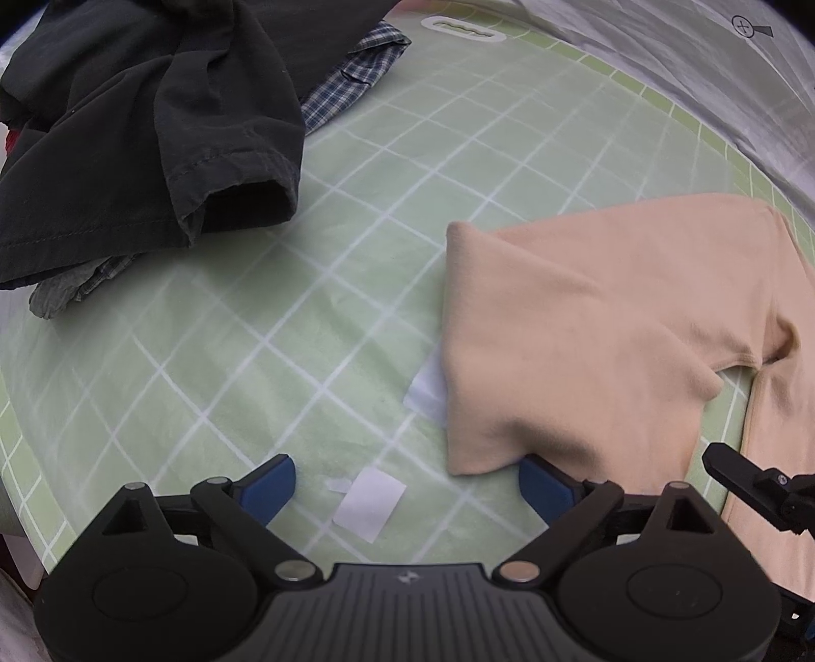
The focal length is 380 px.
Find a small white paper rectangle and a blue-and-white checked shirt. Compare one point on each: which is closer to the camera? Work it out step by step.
Small white paper rectangle: pixel (371, 503), depth ≈ 14.8 cm
Blue-and-white checked shirt: pixel (352, 84), depth ≈ 21.7 cm
Compare the depths: 14.8 < 21.7
Closer: small white paper rectangle
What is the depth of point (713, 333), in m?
0.16
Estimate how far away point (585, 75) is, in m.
0.27
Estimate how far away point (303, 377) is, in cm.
16.5
